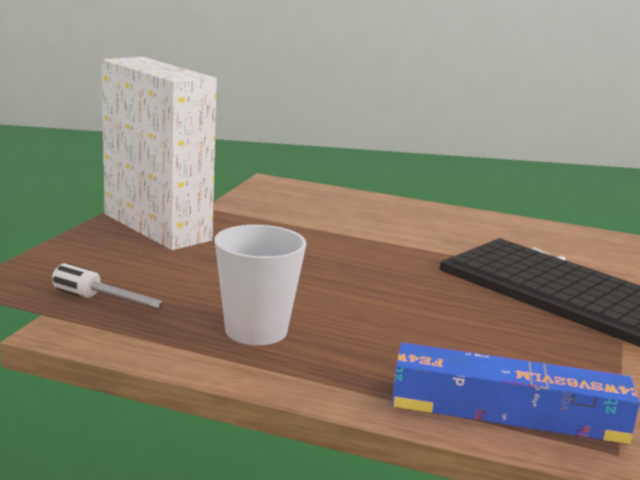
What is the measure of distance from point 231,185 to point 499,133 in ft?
4.95

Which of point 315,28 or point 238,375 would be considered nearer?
point 238,375

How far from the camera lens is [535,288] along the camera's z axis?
0.93m

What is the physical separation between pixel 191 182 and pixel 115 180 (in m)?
0.13

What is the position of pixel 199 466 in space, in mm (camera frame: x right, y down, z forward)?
(-250, 470, 1739)

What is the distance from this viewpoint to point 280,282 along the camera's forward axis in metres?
0.77

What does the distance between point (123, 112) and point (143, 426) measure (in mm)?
1028

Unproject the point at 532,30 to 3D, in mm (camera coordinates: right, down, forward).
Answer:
(1040, -1025, 4098)

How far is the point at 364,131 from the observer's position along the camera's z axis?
4275 mm

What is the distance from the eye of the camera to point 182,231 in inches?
39.48

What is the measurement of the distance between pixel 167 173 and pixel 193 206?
5.4 cm

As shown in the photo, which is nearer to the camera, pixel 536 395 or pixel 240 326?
pixel 536 395

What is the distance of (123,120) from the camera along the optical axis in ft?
3.35

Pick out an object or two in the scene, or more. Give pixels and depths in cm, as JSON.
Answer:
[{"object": "screwdriver", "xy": [90, 286], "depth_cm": 85.4}]

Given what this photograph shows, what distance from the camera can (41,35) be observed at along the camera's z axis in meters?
4.10

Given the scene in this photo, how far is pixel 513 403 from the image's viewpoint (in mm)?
687

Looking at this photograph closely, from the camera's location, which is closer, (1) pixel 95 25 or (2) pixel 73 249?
(2) pixel 73 249

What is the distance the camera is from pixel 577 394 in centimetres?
67.4
